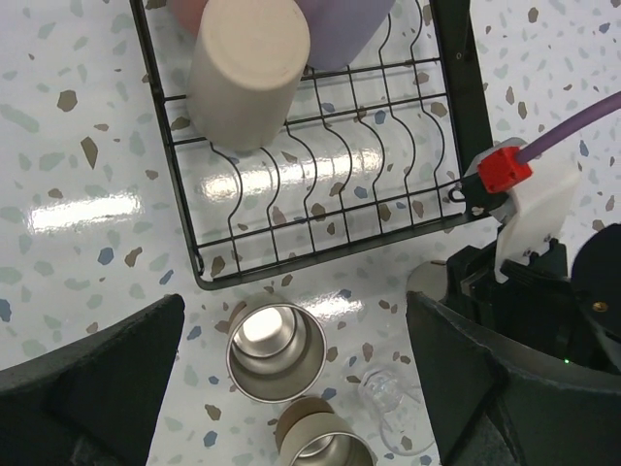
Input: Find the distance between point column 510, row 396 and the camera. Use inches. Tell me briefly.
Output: Roughly 2.8 inches.
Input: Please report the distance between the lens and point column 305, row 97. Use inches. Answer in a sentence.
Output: The camera is 14.5 inches from point column 305, row 97.
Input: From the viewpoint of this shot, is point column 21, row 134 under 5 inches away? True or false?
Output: False
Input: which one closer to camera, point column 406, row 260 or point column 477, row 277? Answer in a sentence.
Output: The nearer one is point column 477, row 277.
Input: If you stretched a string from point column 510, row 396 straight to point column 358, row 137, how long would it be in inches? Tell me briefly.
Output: Somewhere around 13.4 inches.
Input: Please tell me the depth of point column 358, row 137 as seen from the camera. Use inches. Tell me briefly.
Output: About 15.2 inches.
